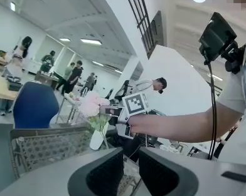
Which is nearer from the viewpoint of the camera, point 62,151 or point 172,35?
point 62,151

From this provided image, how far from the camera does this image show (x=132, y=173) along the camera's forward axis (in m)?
0.51

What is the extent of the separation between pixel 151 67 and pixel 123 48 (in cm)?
135.0

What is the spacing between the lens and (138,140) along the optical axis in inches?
40.99

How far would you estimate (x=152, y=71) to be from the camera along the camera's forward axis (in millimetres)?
3664

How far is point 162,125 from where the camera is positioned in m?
0.28

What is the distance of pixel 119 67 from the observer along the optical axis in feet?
17.63

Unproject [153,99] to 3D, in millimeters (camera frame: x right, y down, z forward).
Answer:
(1146, 44, 3457)

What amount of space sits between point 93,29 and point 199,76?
418.6 centimetres

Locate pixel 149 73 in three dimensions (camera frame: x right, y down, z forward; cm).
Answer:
(104.7, -103.0, 370.1)

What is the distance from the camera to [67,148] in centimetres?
50.1

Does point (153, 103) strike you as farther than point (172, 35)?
No

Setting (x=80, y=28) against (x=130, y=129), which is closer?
(x=130, y=129)

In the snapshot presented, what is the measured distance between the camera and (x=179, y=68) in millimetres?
3296

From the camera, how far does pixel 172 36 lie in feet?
16.04

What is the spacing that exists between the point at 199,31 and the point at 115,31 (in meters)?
4.90

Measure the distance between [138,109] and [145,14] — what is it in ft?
11.49
